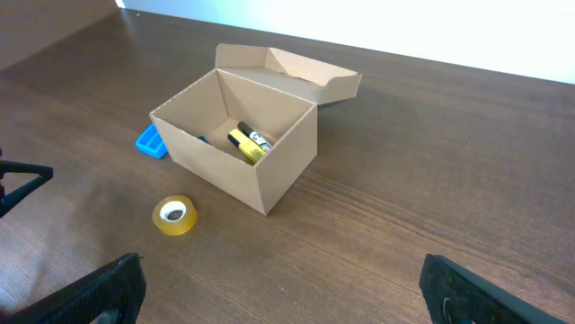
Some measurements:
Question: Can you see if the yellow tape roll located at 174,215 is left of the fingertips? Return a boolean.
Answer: True

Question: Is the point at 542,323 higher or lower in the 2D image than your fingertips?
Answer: Lower

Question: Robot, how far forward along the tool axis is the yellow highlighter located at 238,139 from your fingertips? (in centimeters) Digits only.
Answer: 38.3

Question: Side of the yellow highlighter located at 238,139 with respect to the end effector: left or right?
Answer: left

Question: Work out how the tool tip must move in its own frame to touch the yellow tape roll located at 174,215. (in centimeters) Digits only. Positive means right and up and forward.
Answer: [-15.8, -17.0, 26.9]

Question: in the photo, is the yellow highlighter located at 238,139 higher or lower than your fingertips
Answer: Higher

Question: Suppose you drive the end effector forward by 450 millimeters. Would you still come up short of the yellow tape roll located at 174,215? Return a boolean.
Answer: False

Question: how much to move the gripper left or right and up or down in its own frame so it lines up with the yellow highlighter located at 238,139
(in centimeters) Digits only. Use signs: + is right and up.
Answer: [-8.0, -9.7]

